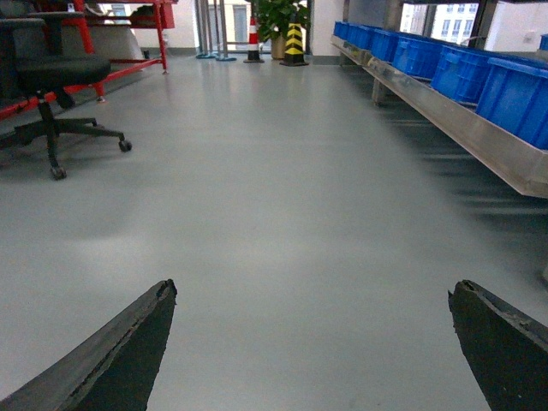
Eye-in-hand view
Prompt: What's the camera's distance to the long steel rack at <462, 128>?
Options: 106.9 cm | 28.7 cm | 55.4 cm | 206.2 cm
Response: 106.9 cm

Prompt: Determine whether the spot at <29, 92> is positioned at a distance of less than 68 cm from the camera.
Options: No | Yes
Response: No

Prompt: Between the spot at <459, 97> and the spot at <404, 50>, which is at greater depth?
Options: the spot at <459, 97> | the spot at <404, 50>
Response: the spot at <404, 50>

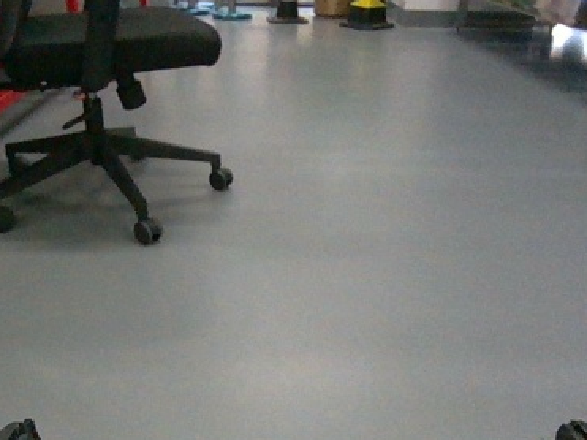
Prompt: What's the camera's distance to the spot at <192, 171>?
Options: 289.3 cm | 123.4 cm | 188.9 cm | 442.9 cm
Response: 188.9 cm

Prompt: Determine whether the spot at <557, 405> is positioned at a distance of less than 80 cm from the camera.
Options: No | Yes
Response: No

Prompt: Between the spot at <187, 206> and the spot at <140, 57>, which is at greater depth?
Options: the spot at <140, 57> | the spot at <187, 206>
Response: the spot at <187, 206>

